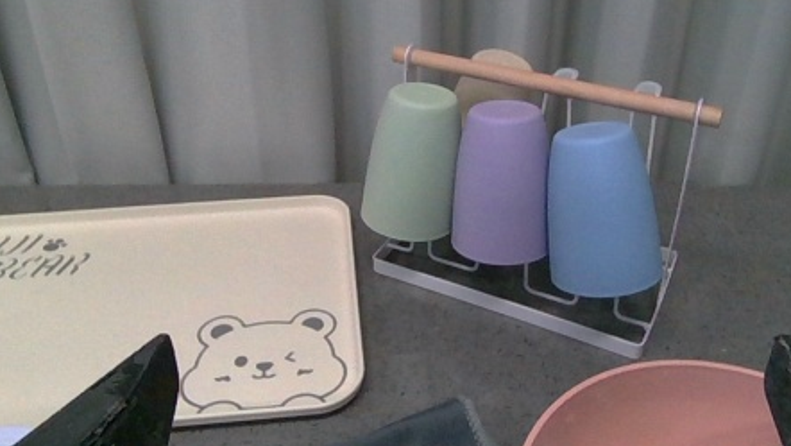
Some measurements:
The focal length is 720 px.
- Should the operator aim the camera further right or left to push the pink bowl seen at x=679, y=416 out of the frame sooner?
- left
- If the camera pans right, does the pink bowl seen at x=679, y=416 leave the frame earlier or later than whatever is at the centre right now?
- later
